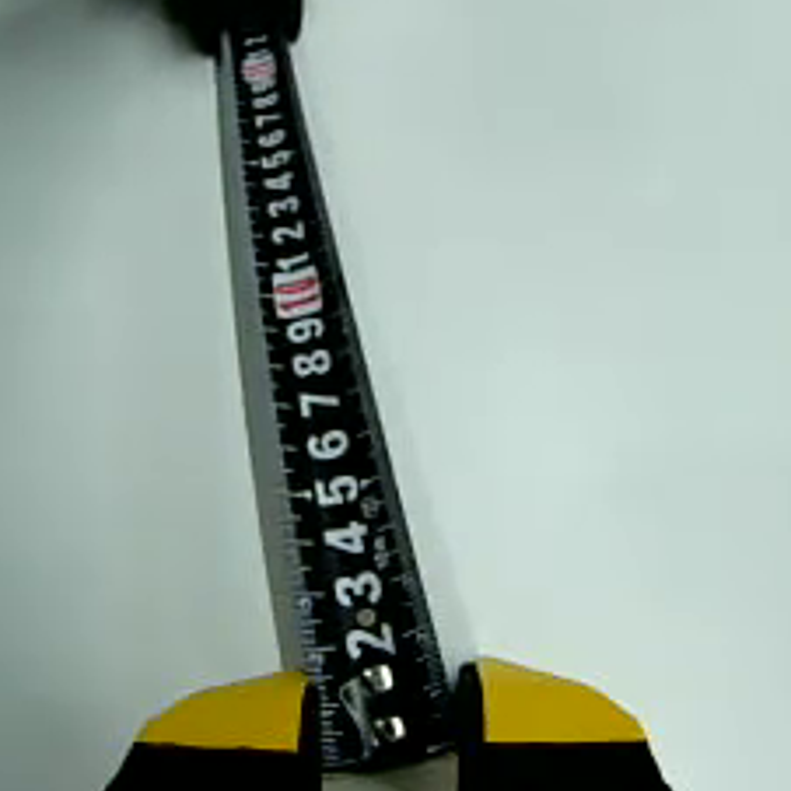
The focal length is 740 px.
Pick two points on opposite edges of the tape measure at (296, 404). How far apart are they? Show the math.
Physical size: about 2.7 cm
Endpoints: (250, 417), (369, 386)
Apparent size = sqrt((369 - 250)^2 + (417 - 386)^2) = 123 px
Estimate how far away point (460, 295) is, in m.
0.18
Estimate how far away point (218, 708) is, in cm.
8.5
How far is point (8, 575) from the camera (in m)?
0.14
